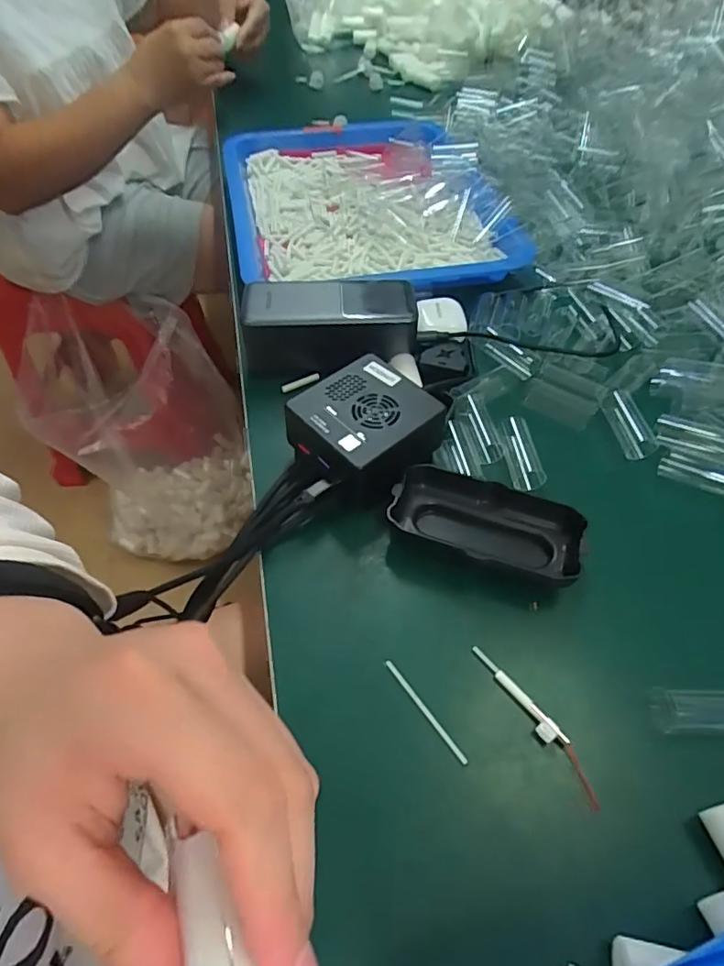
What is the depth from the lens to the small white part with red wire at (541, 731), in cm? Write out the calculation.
Opposite edges: (475, 646), (599, 806)
Physical span across the view ≈ 10.0 cm
Apparent span = √((599 − 475)² + (806 − 646)²) = 202 px
Focal length ≈ 530 px
Distance = focal length × physical span / apparent span = 530 × 10.0 / 202 = 26.2 cm
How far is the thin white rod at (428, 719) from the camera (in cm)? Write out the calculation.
Opposite edges: (386, 661), (467, 765)
Physical span across the view ≈ 6.7 cm
Apparent span = √((467 − 386)² + (765 − 661)²) = 132 px
Distance = focal length × physical span / apparent span = 530 × 6.7 / 132 = 26.9 cm
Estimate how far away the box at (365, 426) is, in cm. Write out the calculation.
Opposite edges: (284, 412), (446, 412)
Physical span across the view ≈ 10.6 cm
Apparent span = 446 − 284 = 162 px
Distance = focal length × physical span / apparent span = 530 × 10.6 / 162 = 34.7 cm
